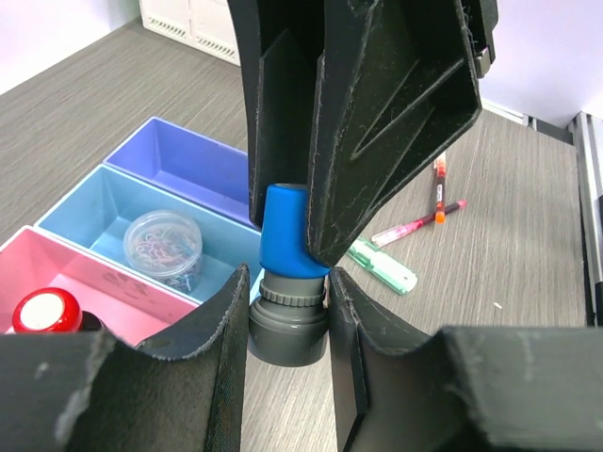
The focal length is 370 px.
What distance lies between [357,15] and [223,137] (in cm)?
37.3

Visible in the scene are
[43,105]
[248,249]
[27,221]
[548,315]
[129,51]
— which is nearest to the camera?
[248,249]

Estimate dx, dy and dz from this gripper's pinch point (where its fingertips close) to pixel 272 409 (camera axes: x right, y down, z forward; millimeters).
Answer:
(-20, 124, 139)

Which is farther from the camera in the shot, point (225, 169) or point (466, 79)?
point (225, 169)

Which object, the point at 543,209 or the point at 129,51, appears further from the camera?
the point at 129,51

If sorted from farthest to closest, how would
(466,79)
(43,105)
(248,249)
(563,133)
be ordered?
(563,133)
(43,105)
(248,249)
(466,79)

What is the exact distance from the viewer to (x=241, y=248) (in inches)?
12.66

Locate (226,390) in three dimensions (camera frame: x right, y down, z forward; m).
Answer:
(-0.018, 0.038, 0.085)

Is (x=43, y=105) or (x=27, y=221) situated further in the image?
(x=43, y=105)

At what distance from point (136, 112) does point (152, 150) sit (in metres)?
0.114

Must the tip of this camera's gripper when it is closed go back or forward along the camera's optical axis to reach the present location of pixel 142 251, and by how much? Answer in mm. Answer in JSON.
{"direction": "forward", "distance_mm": 142}

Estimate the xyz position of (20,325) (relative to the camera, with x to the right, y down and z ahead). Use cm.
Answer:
(-16.9, 5.8, 22.0)

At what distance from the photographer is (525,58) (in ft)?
2.027

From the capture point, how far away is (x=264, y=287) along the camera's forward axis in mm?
134

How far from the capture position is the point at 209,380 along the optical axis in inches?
2.66

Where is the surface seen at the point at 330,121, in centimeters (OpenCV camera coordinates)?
(0.8, -3.1, 10.9)

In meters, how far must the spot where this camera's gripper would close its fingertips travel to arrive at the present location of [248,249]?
0.175

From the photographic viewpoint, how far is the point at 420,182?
0.467 m

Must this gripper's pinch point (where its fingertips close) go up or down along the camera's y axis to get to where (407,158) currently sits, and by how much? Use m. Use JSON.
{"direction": "up", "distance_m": 0.043}

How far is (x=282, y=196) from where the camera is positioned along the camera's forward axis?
0.414 feet

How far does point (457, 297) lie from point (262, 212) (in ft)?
0.990

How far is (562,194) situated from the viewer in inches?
19.87

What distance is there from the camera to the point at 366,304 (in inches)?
4.00

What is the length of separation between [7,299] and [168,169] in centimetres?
18.7

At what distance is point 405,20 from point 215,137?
369mm

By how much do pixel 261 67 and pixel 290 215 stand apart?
0.052 meters

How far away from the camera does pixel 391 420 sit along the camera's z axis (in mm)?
60
